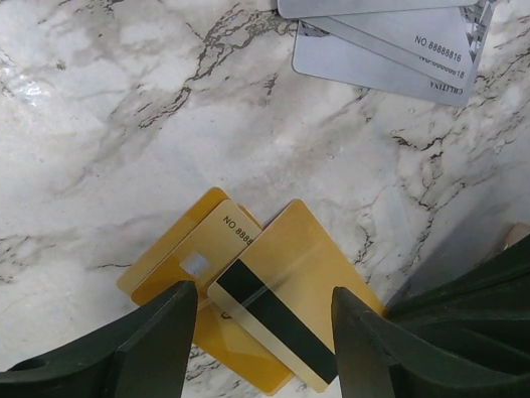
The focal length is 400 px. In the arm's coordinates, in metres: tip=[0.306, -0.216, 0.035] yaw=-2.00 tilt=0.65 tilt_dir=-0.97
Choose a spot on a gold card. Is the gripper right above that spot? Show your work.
Gold card: pixel (276, 289)
Where the gripper would land: (247, 279)
Gap right in the image ≈ 0.013 m
Gap up in the image ≈ -0.007 m
Image right, in the arm's axes = (cos(yaw), sin(yaw)) = (cos(-2.00), sin(-2.00)) = (-0.416, -0.909)
Image up, in the arm's axes = (-sin(yaw), cos(yaw)) = (0.909, -0.416)
Move = gap right × image right + gap up × image up = 0.013 × (-0.416, -0.909) + (-0.007) × (0.909, -0.416) = (-0.012, -0.009) m
Goal = tip + move = (0.306, -0.216) + (-0.012, -0.009) = (0.294, -0.225) m
Length of the move = √((-0.012)² + (-0.009)²) = 0.015 m
Lined up (within 0.02 m)? 0.015 < 0.02, so yes
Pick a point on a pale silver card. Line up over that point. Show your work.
Pale silver card: pixel (325, 55)
Where the gripper would land: (247, 279)
Gap right in the image ≈ 0.032 m
Gap up in the image ≈ 0.085 m
Image right, in the arm's axes = (cos(yaw), sin(yaw)) = (cos(-2.00), sin(-2.00)) = (-0.416, -0.909)
Image up, in the arm's axes = (-sin(yaw), cos(yaw)) = (0.909, -0.416)
Move = gap right × image right + gap up × image up = 0.032 × (-0.416, -0.909) + 0.085 × (0.909, -0.416) = (0.064, -0.064) m
Goal = tip + move = (0.306, -0.216) + (0.064, -0.064) = (0.370, -0.280) m
Length of the move = √(0.064² + (-0.064)²) = 0.091 m
Lined up before moving (within 0.02 m)? 0.091 ≥ 0.02, so no
